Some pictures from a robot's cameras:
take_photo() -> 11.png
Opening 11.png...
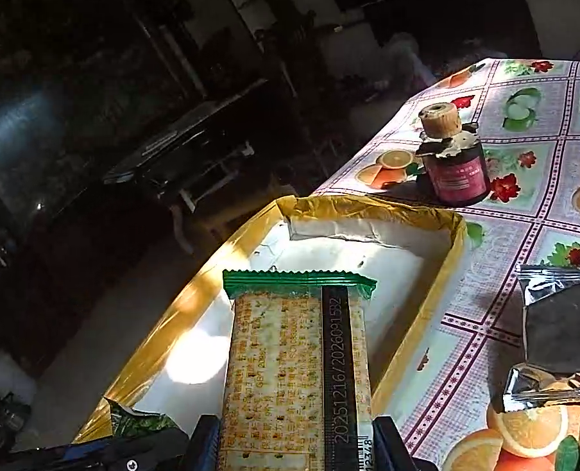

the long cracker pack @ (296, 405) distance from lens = 0.1 metres
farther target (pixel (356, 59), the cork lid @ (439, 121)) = Pixel (356, 59)
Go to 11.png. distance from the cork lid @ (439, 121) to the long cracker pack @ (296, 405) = 0.3 metres
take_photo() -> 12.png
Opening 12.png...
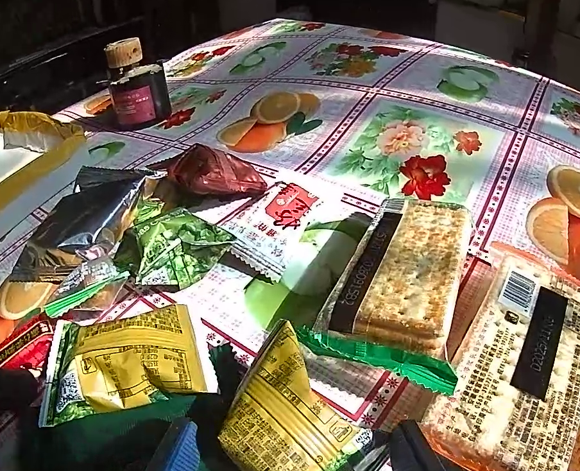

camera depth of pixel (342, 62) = 0.4 metres
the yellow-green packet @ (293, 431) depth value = 0.1 metres
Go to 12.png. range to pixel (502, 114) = 0.3 metres
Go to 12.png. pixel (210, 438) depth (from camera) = 0.1 metres
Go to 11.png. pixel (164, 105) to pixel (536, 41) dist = 2.8 metres
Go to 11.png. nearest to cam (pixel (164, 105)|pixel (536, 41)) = Pixel (536, 41)
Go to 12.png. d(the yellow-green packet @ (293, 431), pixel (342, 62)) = 0.4 metres
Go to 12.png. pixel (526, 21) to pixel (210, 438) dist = 2.3 metres
